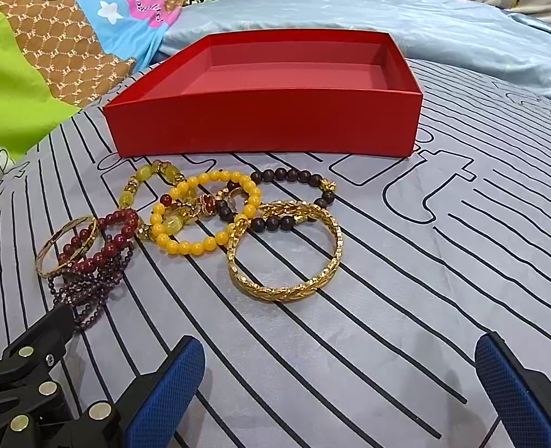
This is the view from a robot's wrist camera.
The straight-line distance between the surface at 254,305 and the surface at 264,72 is 318 mm.
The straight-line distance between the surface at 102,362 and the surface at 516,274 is 218 mm.
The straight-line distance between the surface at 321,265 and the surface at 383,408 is 78 mm.
